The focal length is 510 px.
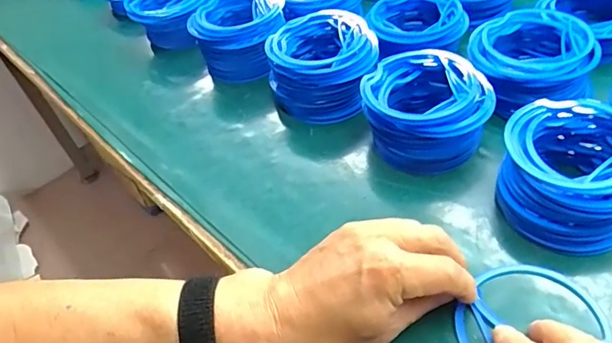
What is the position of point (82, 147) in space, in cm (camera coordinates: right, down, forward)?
(-69.5, -7.6, 158.4)

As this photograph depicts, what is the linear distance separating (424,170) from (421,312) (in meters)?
0.141

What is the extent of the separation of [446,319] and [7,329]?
0.899ft

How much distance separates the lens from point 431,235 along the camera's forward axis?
1.066 feet

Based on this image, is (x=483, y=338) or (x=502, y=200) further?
(x=502, y=200)

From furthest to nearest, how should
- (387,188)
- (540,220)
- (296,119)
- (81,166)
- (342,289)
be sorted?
1. (81,166)
2. (296,119)
3. (387,188)
4. (540,220)
5. (342,289)

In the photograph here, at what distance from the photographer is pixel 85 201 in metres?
1.650

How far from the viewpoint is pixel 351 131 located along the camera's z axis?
49.6 centimetres

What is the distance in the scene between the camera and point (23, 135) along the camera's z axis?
1499 millimetres

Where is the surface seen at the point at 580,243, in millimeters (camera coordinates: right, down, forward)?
(197, 52, 365)

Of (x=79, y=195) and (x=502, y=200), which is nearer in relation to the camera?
(x=502, y=200)

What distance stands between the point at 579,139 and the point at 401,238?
0.624 ft

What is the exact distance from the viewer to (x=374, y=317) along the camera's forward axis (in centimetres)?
29.9

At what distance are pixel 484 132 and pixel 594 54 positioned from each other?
0.112 m

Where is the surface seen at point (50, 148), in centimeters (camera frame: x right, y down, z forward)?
(-77.9, -6.9, 155.2)

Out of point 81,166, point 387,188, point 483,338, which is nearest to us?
point 483,338

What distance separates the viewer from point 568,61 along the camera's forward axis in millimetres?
436

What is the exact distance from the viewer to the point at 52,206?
1.639 m

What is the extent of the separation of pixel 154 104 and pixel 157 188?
0.432ft

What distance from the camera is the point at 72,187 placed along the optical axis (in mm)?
1627

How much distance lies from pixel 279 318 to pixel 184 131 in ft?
0.922

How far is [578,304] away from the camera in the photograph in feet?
1.122
